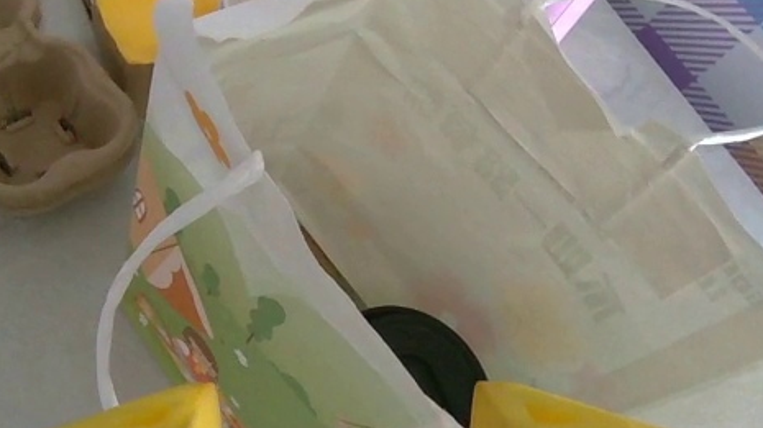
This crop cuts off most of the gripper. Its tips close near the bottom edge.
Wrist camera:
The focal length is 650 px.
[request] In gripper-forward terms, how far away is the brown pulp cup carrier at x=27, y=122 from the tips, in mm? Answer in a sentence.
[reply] The approach depth from the fingertips to the brown pulp cup carrier at x=27, y=122 is about 318 millimetres.
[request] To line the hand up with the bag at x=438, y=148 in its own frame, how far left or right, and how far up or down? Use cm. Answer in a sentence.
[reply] The sideways and vertical offset from the gripper's axis to the bag at x=438, y=148 is 4.6 centimetres right and 5.1 centimetres down.
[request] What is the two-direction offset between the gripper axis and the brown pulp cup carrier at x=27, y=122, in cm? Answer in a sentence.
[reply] To center the brown pulp cup carrier at x=27, y=122 on the tool axis, the gripper moves 20.1 centimetres left and 7.8 centimetres down.
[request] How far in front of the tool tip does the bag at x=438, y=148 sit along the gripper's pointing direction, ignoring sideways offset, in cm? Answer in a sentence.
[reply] For the fingertips to be even with the bag at x=438, y=148, the arm must advance 21.2 centimetres.
